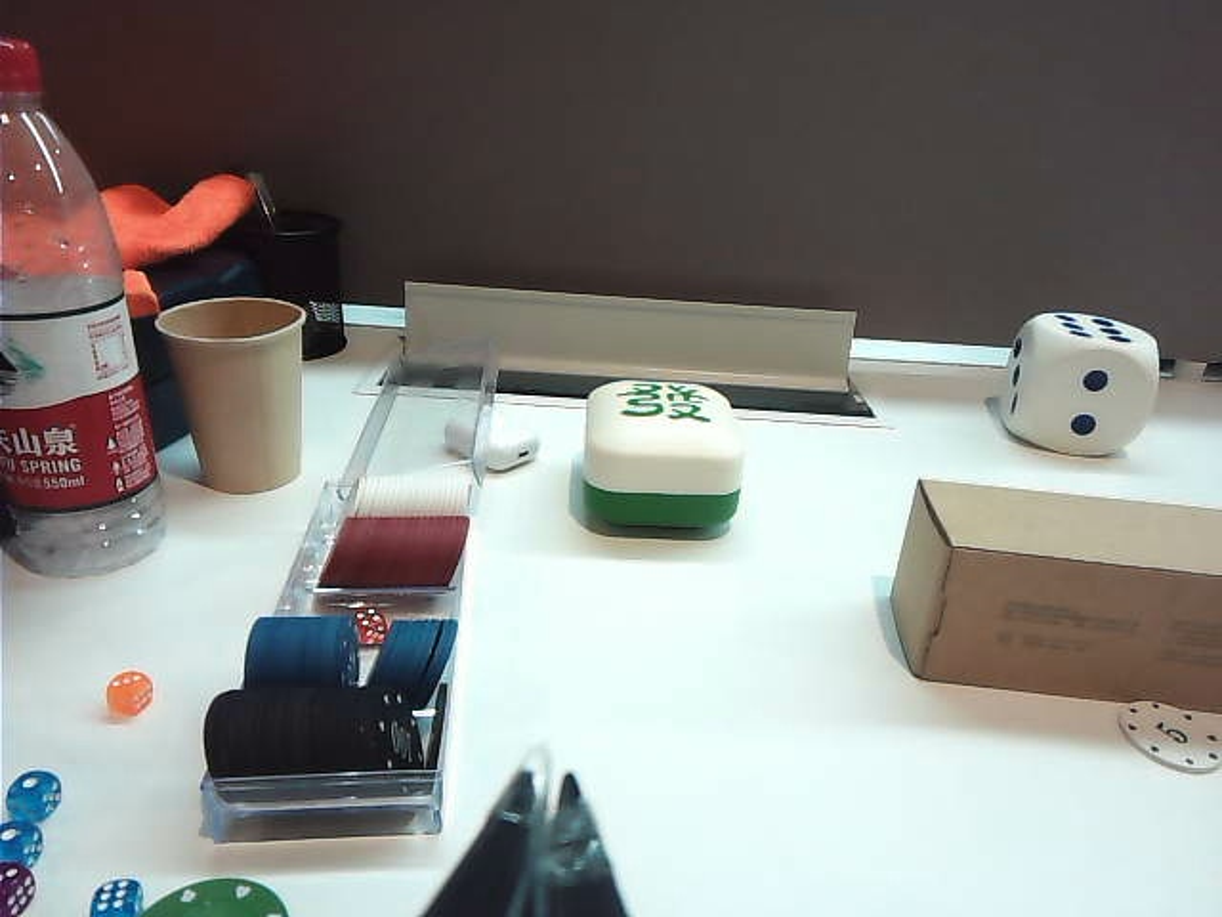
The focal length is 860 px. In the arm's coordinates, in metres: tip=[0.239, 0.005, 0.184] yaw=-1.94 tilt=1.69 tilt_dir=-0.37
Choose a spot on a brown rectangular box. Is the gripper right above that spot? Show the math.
Brown rectangular box: at (1028, 591)
Where the gripper would land: below the image
Error right in the image ≈ 0.176 m
Error up in the image ≈ 0.239 m
Image right, in the arm's axes = (cos(yaw), sin(yaw)) = (cos(-1.94), sin(-1.94)) = (-0.361, -0.933)
Image up, in the arm's axes = (-sin(yaw), cos(yaw)) = (0.933, -0.361)
Move = error right × image right + error up × image up = 0.176 × (-0.361, -0.933) + 0.239 × (0.933, -0.361) = (0.159, -0.250) m
New position = tip + move = (0.239, 0.005) + (0.159, -0.250) = (0.398, -0.245) m
Length of the move = √(0.159² + (-0.250)²) = 0.296 m
Lined up (within 0.02 m)? 0.296 ≥ 0.02, so no
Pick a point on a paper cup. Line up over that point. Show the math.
Paper cup: at (235, 348)
Where the gripper would land: below the image
Error right in the image ≈ -0.189 m
Error up in the image ≈ 0.357 m
Image right, in the arm's axes = (cos(yaw), sin(yaw)) = (cos(-1.94), sin(-1.94)) = (-0.361, -0.933)
Image up, in the arm's axes = (-sin(yaw), cos(yaw)) = (0.933, -0.361)
Move = error right × image right + error up × image up = -0.189 × (-0.361, -0.933) + 0.357 × (0.933, -0.361) = (0.401, 0.047) m
New position = tip + move = (0.239, 0.005) + (0.401, 0.047) = (0.640, 0.052) m
Length of the move = √(0.401² + 0.047²) = 0.404 m
Lined up before the move (within 0.02 m)? 0.404 ≥ 0.02, so no
